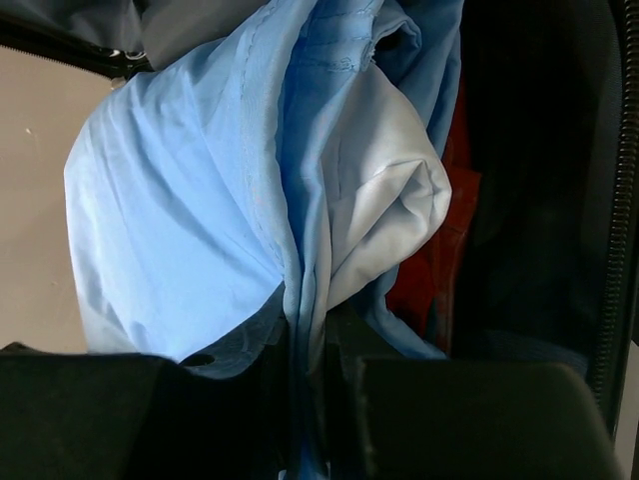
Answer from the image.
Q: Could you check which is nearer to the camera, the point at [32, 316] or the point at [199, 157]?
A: The closer one is the point at [199, 157].
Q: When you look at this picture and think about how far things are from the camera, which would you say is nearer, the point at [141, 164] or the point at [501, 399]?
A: The point at [501, 399] is nearer the lens.
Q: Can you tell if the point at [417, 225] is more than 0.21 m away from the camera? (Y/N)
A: N
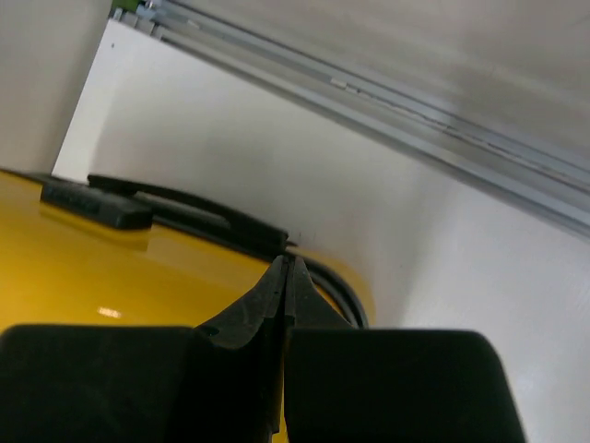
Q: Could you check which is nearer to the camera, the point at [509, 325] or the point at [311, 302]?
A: The closer one is the point at [311, 302].
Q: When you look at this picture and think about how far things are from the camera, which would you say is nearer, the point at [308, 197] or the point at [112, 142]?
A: The point at [308, 197] is nearer the lens.
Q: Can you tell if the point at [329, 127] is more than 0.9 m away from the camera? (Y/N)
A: N
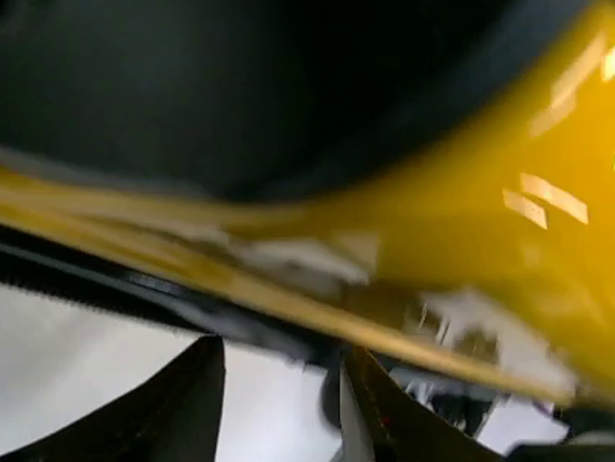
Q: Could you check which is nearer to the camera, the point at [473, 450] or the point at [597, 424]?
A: The closer one is the point at [473, 450].
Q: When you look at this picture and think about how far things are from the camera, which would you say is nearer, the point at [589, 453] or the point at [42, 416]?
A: The point at [589, 453] is nearer the lens.
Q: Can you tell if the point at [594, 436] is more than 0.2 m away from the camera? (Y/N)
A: Y
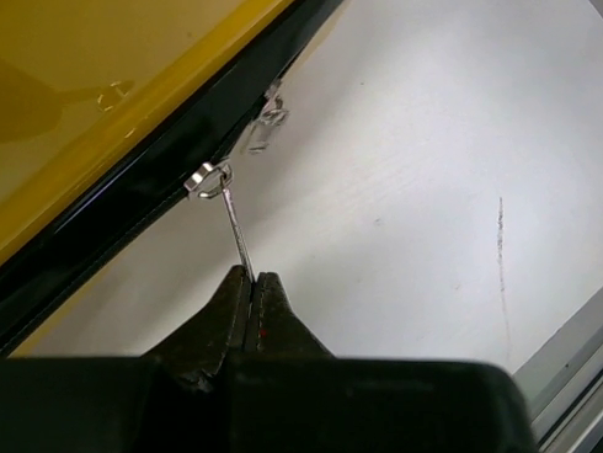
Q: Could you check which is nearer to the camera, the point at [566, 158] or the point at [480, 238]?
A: The closer one is the point at [480, 238].
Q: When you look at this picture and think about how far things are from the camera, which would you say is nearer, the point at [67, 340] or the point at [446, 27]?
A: The point at [67, 340] is nearer the lens.
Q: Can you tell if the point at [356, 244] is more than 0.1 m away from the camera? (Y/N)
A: Y
